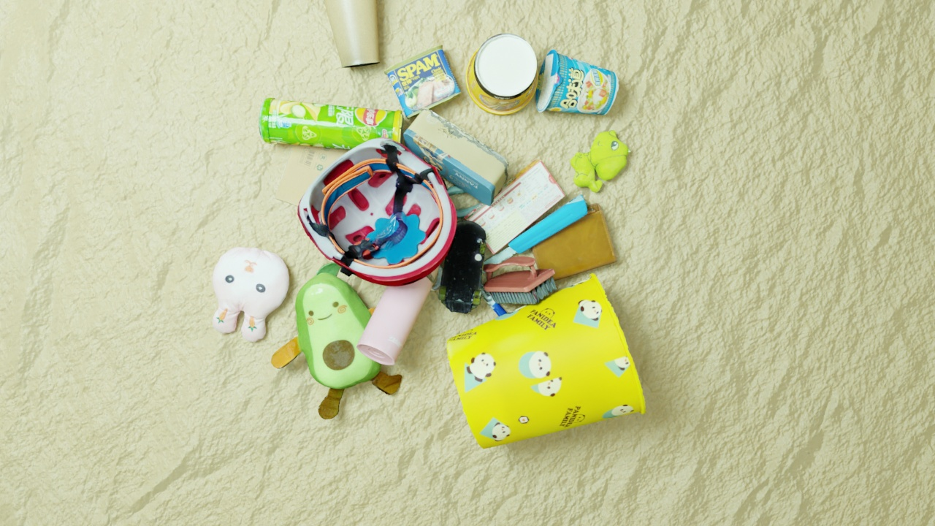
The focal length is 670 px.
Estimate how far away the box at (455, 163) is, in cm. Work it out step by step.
Opposite edges: (409, 125), (502, 187)
Physical size across the line of sight ~ 17.5 cm
Apparent size = sqrt((502 - 409)**2 + (187 - 125)**2) = 112 px
Depth = focal length * physical size / apparent size = 670 * 17.5 / 112 = 104.7 cm
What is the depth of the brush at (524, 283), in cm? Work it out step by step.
Opposite edges: (483, 285), (555, 285)
Physical size across the line of sight ~ 11.5 cm
Apparent size = 555 - 483 = 72 px
Depth = focal length * physical size / apparent size = 670 * 11.5 / 72 = 107.0 cm
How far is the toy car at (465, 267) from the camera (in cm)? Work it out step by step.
Opposite edges: (467, 220), (457, 312)
Physical size across the line of sight ~ 15.1 cm
Apparent size = sqrt((467 - 457)**2 + (312 - 220)**2) = 93 px
Depth = focal length * physical size / apparent size = 670 * 15.1 / 93 = 108.8 cm
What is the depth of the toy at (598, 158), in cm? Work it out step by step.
Opposite edges: (575, 184), (623, 142)
Physical size across the line of sight ~ 10.6 cm
Apparent size = sqrt((623 - 575)**2 + (184 - 142)**2) = 64 px
Depth = focal length * physical size / apparent size = 670 * 10.6 / 64 = 111.0 cm
